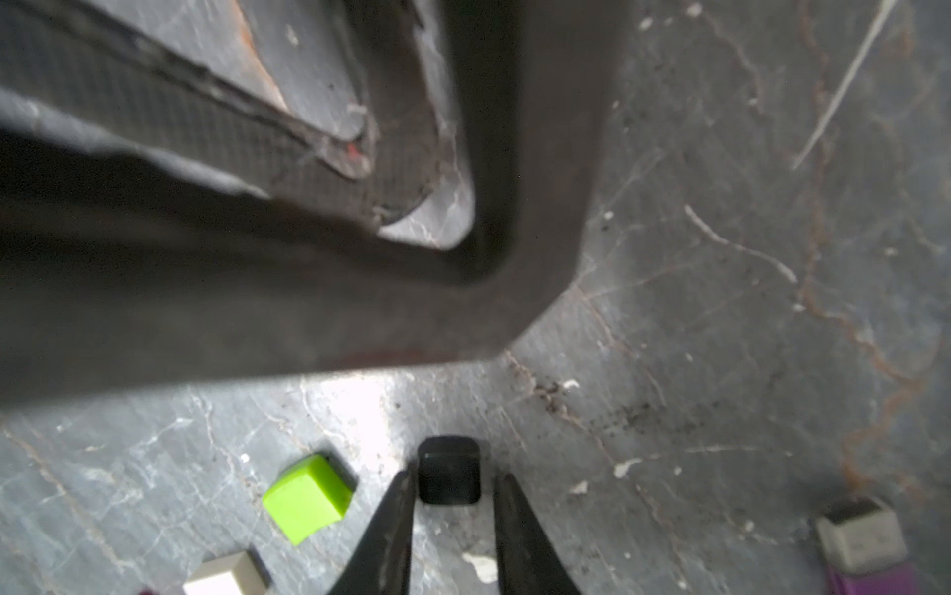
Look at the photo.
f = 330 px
Q: To center the small black cap on the gripper's axis, what sideways and vertical motion is required?
A: 0.3cm to the left and 0.9cm up
